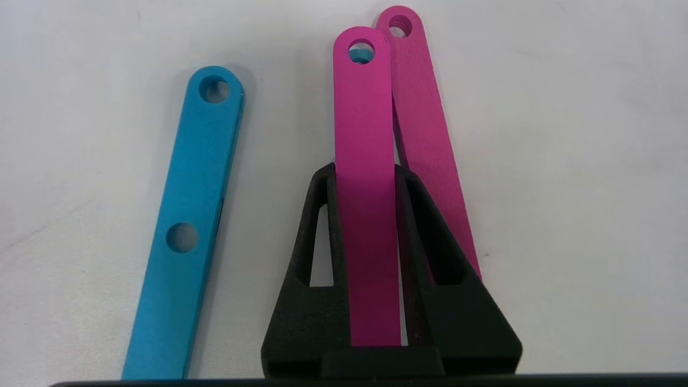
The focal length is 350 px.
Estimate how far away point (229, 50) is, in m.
0.130
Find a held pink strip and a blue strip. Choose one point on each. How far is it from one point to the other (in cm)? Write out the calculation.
Held pink strip: pixel (366, 188), depth ≈ 11.0 cm
Blue strip: pixel (186, 225), depth ≈ 11.8 cm
Difference across the image ≈ 6.2 cm
Depth difference = 11.8 - 11.0 = 0.8 cm
Total distance = sqrt(difference across the image^2 + depth difference^2) = sqrt(6.2^2 + 0.8^2) = 6.3 cm
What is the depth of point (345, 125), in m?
0.111
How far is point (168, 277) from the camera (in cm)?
11.2
